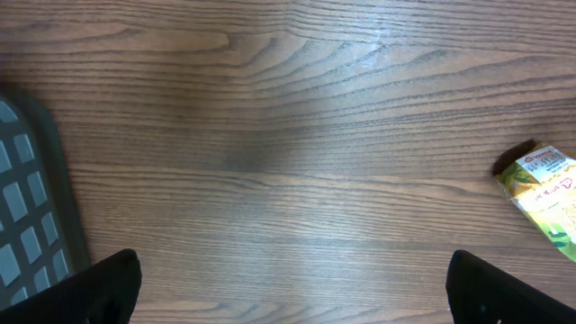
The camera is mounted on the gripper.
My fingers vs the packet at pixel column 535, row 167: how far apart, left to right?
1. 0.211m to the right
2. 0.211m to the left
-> 1
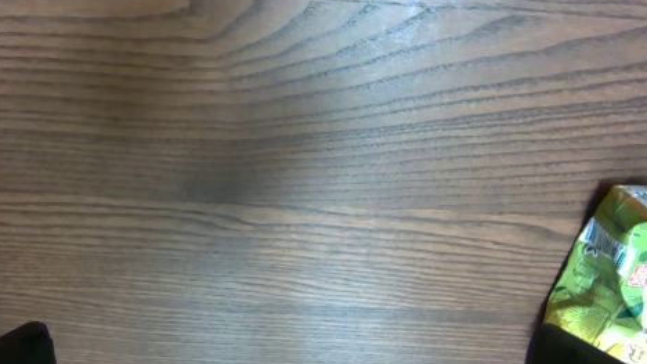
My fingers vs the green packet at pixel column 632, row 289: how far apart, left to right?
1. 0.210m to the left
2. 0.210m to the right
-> 2
